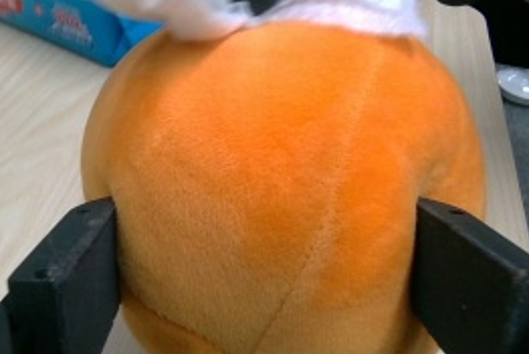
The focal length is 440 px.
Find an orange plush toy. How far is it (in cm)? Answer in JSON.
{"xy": [281, 124], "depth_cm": 7.8}
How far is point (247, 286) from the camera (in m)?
0.078
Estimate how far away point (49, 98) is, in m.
0.255
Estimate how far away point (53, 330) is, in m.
0.067
